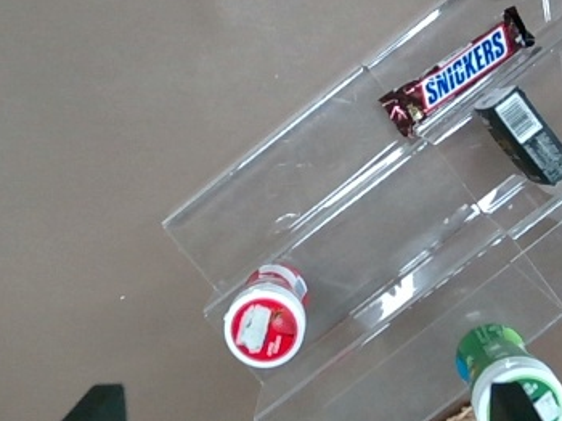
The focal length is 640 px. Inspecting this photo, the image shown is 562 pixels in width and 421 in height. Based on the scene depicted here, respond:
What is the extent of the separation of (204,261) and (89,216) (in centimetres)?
11.4

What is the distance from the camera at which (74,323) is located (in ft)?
2.08

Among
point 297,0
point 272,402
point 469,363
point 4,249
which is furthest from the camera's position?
point 4,249

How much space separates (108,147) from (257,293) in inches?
9.81

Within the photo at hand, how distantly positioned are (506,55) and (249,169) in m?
0.25

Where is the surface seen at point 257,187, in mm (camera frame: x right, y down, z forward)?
(-21, -22, 592)

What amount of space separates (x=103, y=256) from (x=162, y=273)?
0.186 feet

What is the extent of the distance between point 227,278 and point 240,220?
5.5cm

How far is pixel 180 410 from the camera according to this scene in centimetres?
63.7

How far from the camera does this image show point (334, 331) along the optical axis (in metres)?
0.60

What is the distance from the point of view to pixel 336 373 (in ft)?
1.70

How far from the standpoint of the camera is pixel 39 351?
0.64 m

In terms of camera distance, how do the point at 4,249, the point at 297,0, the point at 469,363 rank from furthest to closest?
1. the point at 4,249
2. the point at 297,0
3. the point at 469,363

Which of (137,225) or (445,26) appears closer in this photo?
(445,26)

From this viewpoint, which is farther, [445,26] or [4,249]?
[4,249]

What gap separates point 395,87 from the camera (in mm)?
552

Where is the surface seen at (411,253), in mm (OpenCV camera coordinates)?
(122, 40, 590)

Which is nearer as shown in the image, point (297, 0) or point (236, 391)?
point (297, 0)

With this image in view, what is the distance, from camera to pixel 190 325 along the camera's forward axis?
0.62 meters

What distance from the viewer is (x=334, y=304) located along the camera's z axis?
60.4 centimetres

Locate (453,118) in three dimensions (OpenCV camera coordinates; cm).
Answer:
(14.9, -8.0, 53.7)

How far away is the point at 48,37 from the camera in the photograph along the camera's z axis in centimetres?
59.3
